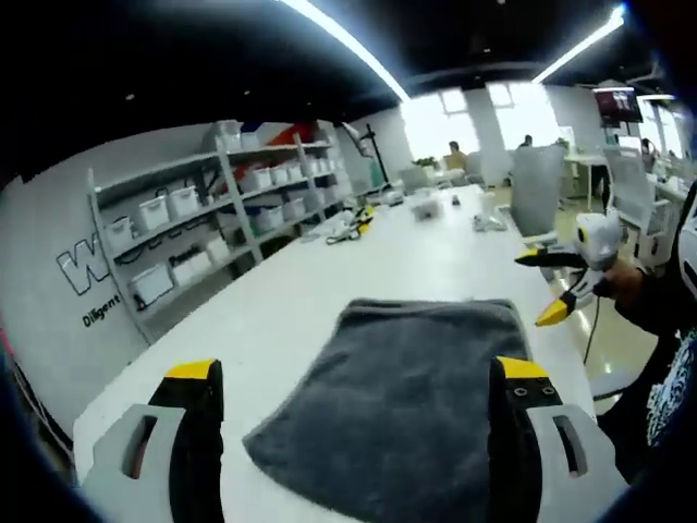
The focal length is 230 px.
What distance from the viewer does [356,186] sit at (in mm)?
5248

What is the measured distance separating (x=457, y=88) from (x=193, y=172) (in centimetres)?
586.6

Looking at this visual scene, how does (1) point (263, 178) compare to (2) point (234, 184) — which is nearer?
(2) point (234, 184)

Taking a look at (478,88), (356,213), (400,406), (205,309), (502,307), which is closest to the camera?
(400,406)

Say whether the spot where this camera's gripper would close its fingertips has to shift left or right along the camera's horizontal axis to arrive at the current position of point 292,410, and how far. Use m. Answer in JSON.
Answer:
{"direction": "left", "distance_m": 0.083}

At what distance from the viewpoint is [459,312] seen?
355 millimetres

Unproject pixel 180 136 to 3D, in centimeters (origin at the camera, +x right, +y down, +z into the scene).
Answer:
(-217.5, -156.3, 199.5)

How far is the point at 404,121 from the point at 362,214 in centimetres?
491.4

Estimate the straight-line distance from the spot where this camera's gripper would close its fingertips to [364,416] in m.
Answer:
0.193

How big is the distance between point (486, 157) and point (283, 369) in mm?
6086

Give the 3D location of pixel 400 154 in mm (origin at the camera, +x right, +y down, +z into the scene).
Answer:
(1197, -2654, 5268)

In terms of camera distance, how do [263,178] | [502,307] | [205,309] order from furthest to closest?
[263,178], [205,309], [502,307]

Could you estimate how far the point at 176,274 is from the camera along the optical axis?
177.5 cm

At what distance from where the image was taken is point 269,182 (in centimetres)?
274.3

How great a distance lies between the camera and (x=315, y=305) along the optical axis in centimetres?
58.3

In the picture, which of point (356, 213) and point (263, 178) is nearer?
point (356, 213)

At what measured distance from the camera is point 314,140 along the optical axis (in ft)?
14.525

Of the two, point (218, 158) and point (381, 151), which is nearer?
point (218, 158)

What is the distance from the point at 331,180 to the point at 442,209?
12.607ft

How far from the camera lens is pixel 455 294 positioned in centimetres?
43.7

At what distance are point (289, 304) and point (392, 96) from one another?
5753 mm

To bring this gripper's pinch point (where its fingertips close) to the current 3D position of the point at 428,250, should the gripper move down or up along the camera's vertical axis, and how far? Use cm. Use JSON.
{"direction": "up", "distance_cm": 8.2}

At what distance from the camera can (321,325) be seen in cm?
49.2

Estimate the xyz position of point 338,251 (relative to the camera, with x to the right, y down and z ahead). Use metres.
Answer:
(-0.059, -0.039, 0.960)

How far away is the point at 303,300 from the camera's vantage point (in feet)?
2.071

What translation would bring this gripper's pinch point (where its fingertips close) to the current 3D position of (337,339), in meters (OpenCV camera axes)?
(-0.026, 0.095, 0.286)

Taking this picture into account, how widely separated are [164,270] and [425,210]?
7.238 feet
